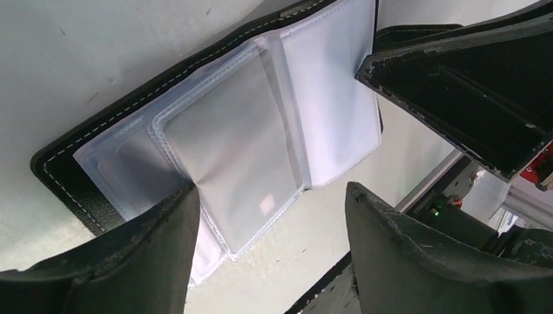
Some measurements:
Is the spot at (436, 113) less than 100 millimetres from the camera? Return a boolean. false
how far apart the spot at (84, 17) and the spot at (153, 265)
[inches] 2.8 inches
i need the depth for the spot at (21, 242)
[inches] 4.9 inches
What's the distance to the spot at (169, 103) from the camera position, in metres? 0.129 metres
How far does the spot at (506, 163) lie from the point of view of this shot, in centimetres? 15.6 centimetres
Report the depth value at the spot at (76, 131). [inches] 4.6 inches
